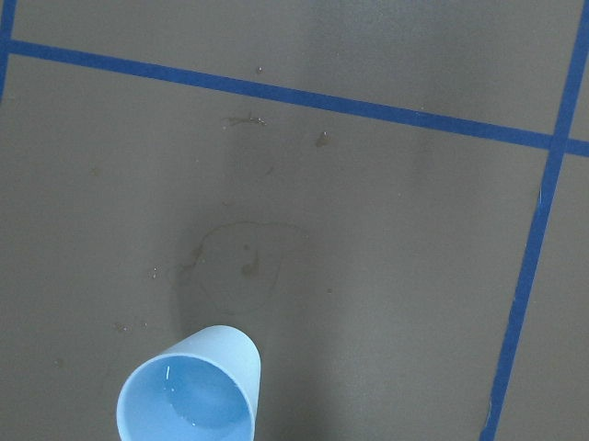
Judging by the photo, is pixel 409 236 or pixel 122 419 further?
pixel 409 236

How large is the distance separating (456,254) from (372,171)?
0.268 ft

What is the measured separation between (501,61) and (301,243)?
18.0 centimetres

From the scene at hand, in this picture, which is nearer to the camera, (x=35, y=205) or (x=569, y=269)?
(x=569, y=269)

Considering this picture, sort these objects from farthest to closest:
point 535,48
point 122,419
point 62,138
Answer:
point 62,138, point 535,48, point 122,419

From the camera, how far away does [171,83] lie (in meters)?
0.300

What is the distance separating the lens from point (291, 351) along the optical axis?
1.003ft

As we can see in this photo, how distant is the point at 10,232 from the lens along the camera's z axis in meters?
0.318

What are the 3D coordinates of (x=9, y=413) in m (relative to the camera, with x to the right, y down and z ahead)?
(-0.222, 0.152, 0.329)

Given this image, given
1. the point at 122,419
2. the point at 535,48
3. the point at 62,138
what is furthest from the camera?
the point at 62,138

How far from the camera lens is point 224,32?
29.4cm

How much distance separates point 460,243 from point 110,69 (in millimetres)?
275

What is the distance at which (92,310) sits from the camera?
0.317 m

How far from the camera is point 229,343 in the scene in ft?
0.878

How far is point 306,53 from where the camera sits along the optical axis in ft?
0.952

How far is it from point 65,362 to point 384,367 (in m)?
0.238

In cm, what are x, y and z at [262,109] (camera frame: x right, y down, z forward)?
(-2.2, -7.6, 29.5)

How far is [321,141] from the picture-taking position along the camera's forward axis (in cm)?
29.3

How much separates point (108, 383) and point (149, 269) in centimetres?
9.5

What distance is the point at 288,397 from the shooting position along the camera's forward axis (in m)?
0.309

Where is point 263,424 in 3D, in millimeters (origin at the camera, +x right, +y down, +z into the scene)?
(-23, 152, 312)

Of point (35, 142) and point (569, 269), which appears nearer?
point (569, 269)

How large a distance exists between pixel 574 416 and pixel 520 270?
110mm
